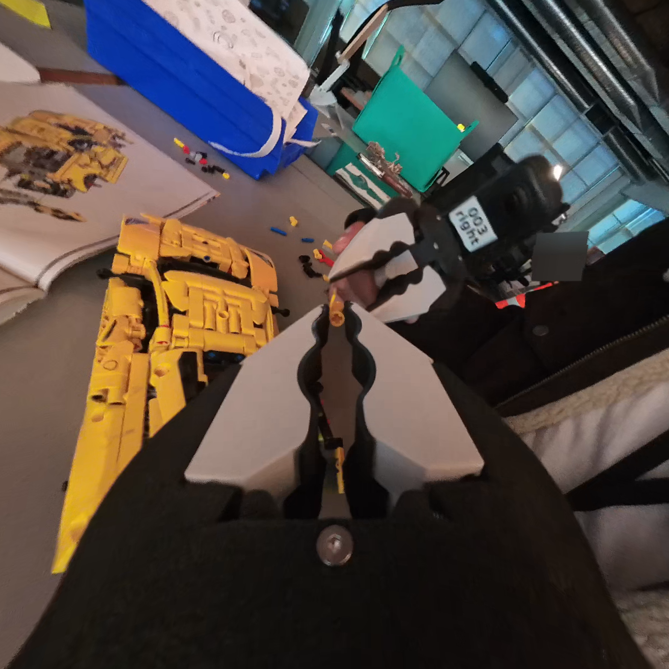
(1) Camera-to-surface at (615, 521) range, in inches? Round it. Say it as you would aloud.
Solution: Nine inches.
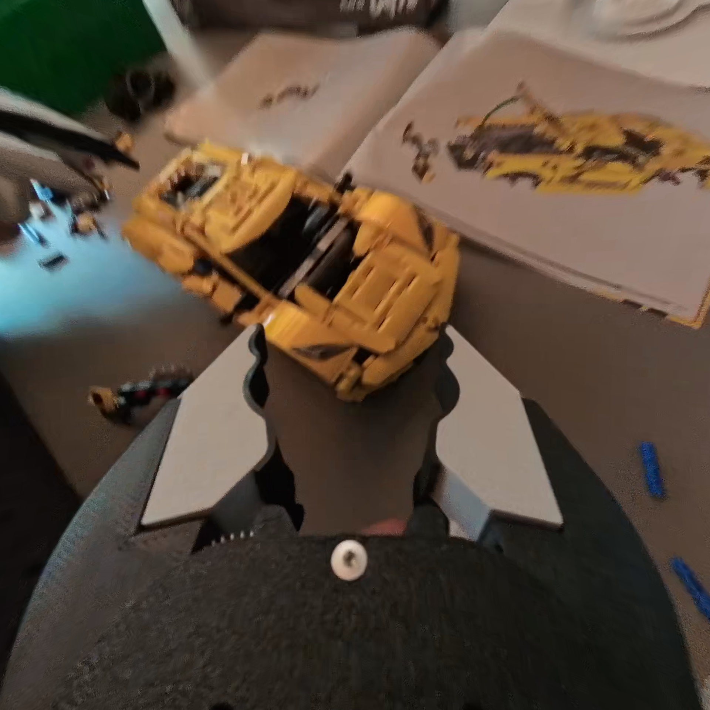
(2) Camera-to-surface at (362, 92) range, in inches? Round it. Say it as you would aloud.
Solution: Eleven inches.
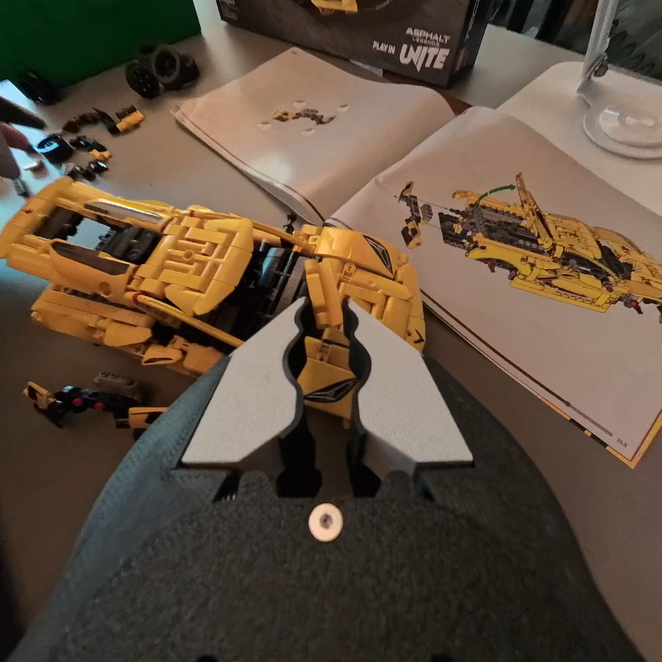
(3) Camera-to-surface at (9, 623) range, in inches? Round it. Say it as you would aloud.
Solution: Six inches.
